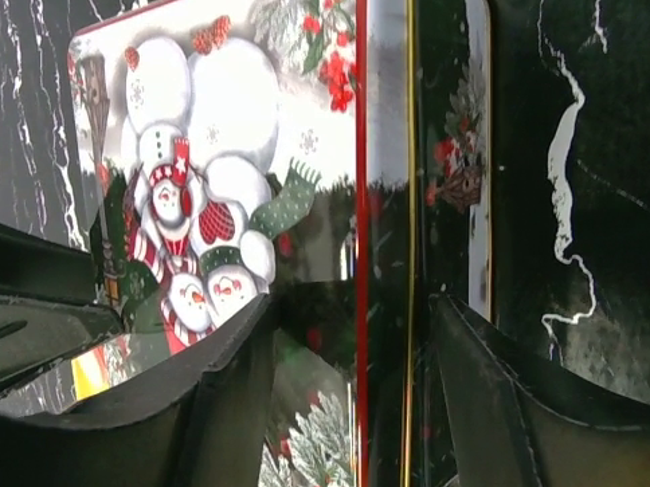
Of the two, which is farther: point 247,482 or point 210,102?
point 210,102

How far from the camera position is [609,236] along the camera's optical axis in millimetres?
151

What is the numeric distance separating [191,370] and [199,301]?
9.5 centimetres

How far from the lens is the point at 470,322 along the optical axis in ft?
0.382

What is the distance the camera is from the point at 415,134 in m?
0.135

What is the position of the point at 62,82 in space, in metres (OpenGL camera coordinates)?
(-0.182, 0.112, -0.375)

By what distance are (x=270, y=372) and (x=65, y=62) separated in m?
0.322

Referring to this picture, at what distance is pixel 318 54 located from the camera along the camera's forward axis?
0.435 feet

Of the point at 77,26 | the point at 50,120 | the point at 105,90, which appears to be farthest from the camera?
the point at 50,120

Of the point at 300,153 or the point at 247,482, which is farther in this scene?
the point at 300,153

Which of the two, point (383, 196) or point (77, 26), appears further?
point (77, 26)

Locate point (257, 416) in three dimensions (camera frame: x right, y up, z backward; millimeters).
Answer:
(-15, -40, -122)

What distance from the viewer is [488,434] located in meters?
0.090

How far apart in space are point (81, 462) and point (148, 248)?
0.533ft

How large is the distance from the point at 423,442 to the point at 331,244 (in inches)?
2.65

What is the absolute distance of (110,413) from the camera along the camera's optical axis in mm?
72

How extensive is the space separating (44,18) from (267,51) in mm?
312

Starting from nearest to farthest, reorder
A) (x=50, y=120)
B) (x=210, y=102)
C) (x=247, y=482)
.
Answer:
(x=247, y=482), (x=210, y=102), (x=50, y=120)

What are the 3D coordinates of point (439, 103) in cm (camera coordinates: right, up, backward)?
(3.1, 3.8, -14.1)

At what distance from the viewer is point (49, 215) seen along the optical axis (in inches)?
16.90

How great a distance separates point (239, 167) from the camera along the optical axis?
6.30 inches

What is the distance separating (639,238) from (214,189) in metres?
0.129

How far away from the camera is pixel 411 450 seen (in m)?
0.151
